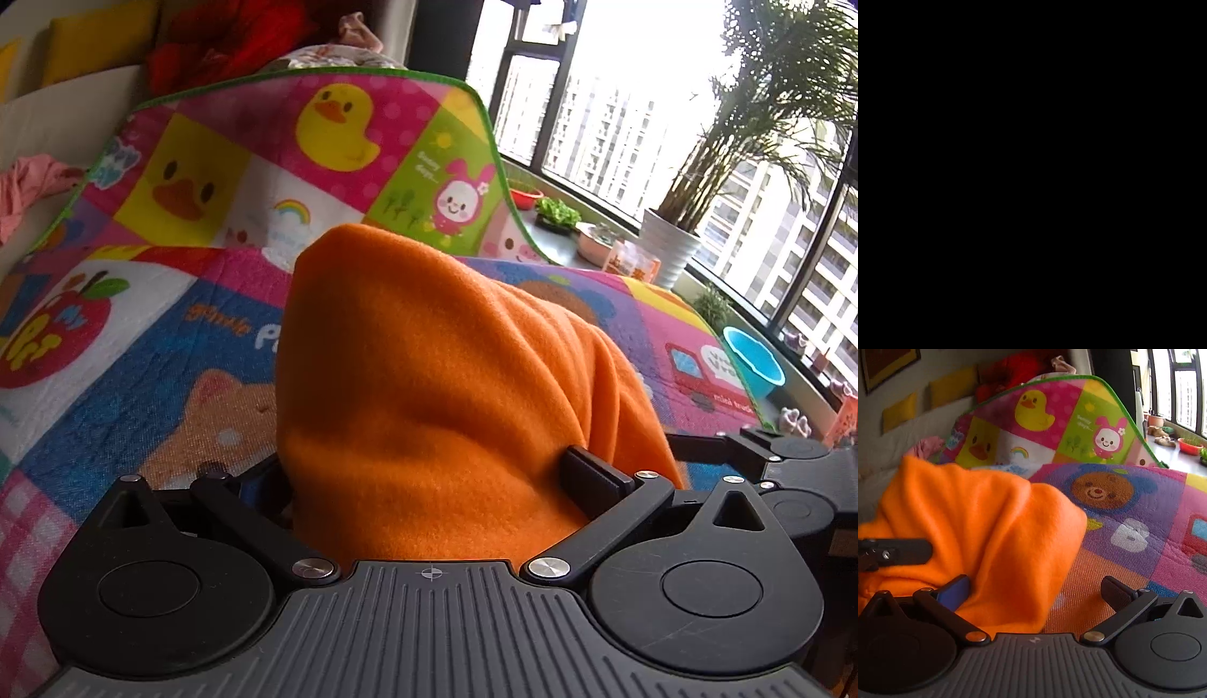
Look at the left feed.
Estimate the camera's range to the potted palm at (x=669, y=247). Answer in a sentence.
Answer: From the viewpoint of this photo, the potted palm at (x=669, y=247) is 149.2 centimeters away.
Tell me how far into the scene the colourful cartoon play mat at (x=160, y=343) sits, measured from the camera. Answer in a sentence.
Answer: The distance from the camera to the colourful cartoon play mat at (x=160, y=343) is 22.2 centimeters.
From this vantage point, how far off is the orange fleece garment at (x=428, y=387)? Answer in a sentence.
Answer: The distance between the lens and the orange fleece garment at (x=428, y=387) is 12.0 centimeters.
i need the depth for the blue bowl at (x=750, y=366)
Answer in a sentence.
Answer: Looking through the camera, the blue bowl at (x=750, y=366) is about 113.7 centimeters away.
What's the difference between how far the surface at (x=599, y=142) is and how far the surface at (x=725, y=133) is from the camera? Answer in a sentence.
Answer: Relative to the surface at (x=725, y=133), the surface at (x=599, y=142) is further back by 105.5 centimeters.
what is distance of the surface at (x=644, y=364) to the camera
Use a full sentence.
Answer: The camera's distance to the surface at (x=644, y=364) comes out to 31.7 centimeters.
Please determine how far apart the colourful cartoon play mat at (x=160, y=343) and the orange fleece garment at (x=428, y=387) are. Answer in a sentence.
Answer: The segment joining the colourful cartoon play mat at (x=160, y=343) and the orange fleece garment at (x=428, y=387) has a length of 20.5 centimeters.
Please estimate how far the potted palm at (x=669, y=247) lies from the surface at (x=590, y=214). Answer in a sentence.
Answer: Measured in 3D, the distance from the potted palm at (x=669, y=247) to the surface at (x=590, y=214) is 83.7 centimeters.
